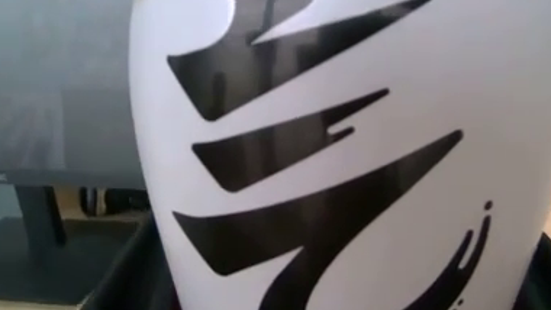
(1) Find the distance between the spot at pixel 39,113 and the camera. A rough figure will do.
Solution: 51 cm
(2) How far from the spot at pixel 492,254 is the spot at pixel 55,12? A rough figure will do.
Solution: 54 cm
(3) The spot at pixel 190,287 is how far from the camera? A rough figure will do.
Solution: 8 cm
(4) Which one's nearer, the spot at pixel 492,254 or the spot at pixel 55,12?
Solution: The spot at pixel 492,254
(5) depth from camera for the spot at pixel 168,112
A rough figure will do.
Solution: 7 cm
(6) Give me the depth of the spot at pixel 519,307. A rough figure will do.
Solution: 8 cm
